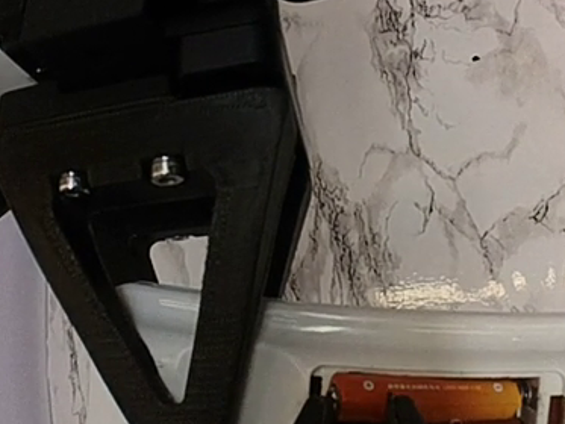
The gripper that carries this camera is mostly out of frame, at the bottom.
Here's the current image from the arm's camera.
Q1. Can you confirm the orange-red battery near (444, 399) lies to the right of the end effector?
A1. Yes

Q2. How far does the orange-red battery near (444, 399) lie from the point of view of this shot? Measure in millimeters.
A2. Roughly 97 mm from the viewpoint.

